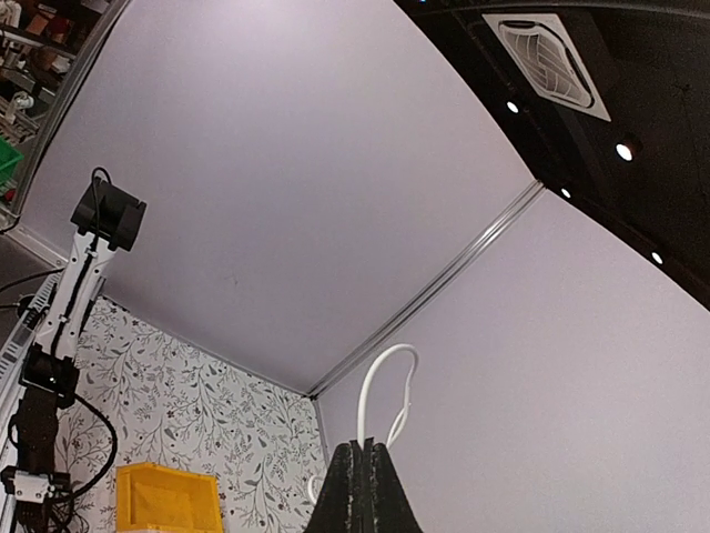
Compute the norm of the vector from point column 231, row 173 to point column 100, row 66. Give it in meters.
0.378 m
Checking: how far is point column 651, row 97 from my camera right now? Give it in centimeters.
176.1 cm
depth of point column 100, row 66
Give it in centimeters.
56.9 cm
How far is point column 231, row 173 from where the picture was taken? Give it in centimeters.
77.1 cm
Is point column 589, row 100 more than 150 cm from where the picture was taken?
yes
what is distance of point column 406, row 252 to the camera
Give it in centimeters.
98.5 cm
